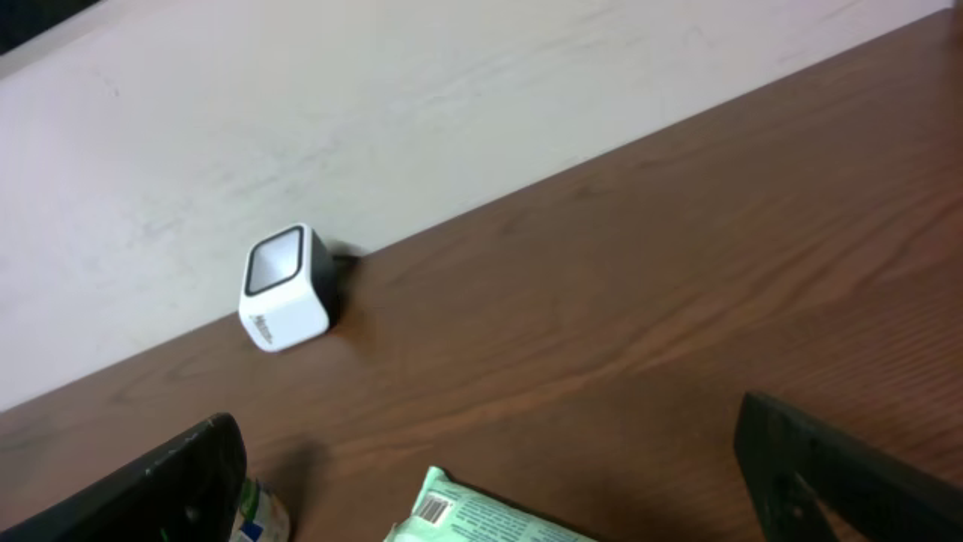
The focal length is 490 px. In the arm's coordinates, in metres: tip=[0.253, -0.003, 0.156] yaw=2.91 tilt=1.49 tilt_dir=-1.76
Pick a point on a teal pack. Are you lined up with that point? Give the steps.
Teal pack: at (456, 517)
Going straight down, the gripper lands: below the image
Gap right in the image ≈ -0.072 m
Gap up in the image ≈ 0.088 m
Image right, in the arm's axes = (cos(yaw), sin(yaw)) = (cos(2.91), sin(2.91)) = (-0.973, 0.230)
Image up, in the arm's axes = (-sin(yaw), cos(yaw)) = (-0.230, -0.973)
Move = gap right × image right + gap up × image up = -0.072 × (-0.973, 0.230) + 0.088 × (-0.230, -0.973) = (0.050, -0.102) m
Target = tip + move = (0.253, -0.003) + (0.050, -0.102) = (0.303, -0.105) m
Distance to move = √(0.050² + (-0.102)²) = 0.114 m
Lined up (within 0.02 m)? 0.114 ≥ 0.02, so no
